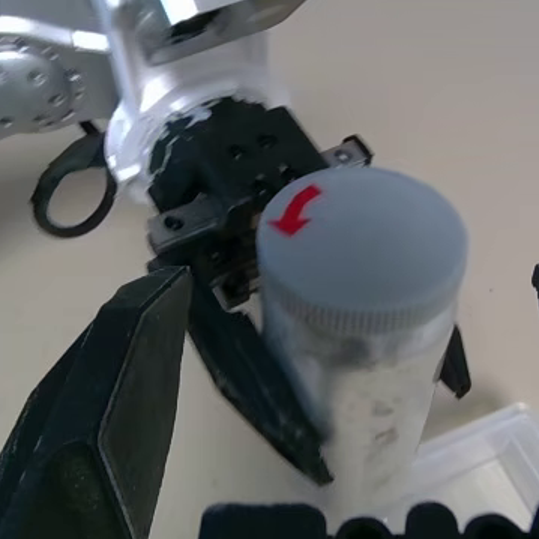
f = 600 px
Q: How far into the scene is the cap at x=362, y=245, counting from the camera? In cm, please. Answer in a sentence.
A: The z-distance from the camera to the cap at x=362, y=245 is 14.4 cm.
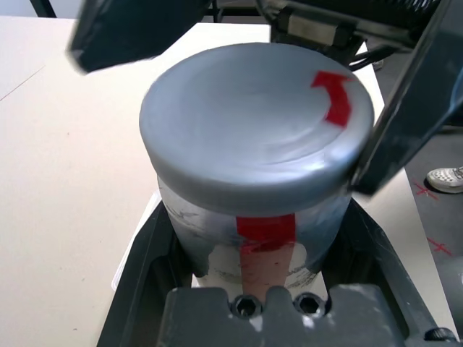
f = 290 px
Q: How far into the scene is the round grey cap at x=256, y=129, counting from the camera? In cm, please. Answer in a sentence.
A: The z-distance from the camera to the round grey cap at x=256, y=129 is 6.8 cm.
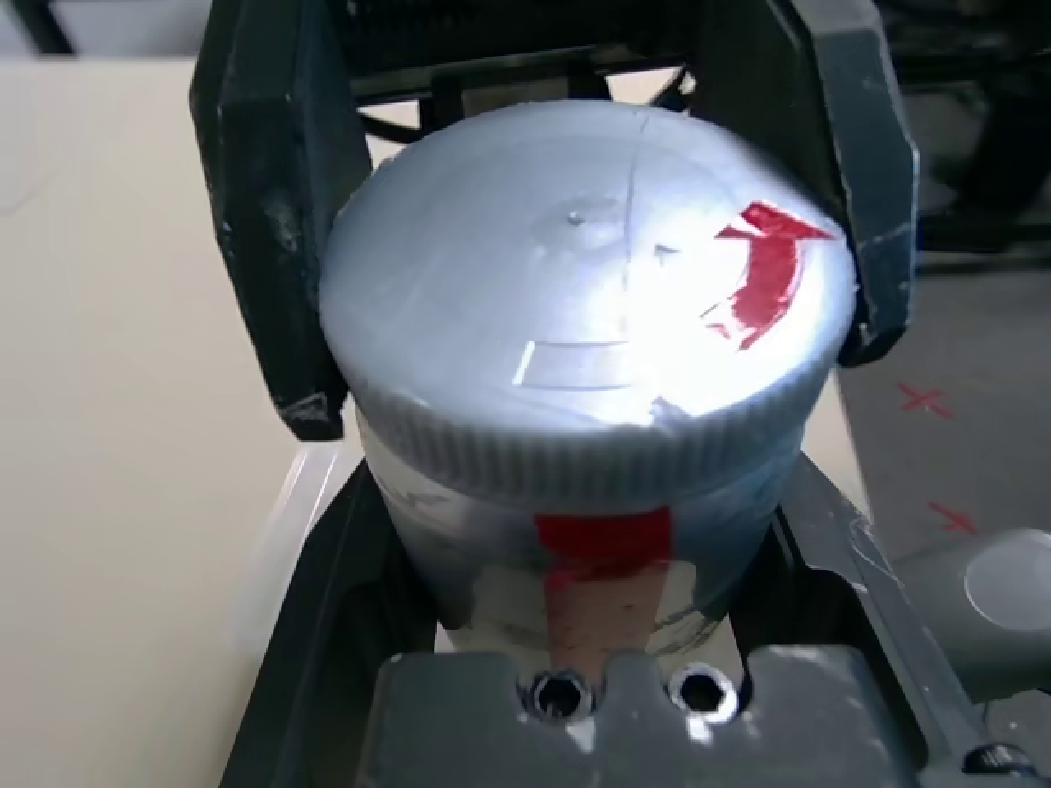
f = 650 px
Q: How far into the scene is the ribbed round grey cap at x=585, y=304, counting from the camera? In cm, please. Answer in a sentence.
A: The z-distance from the camera to the ribbed round grey cap at x=585, y=304 is 6.4 cm.
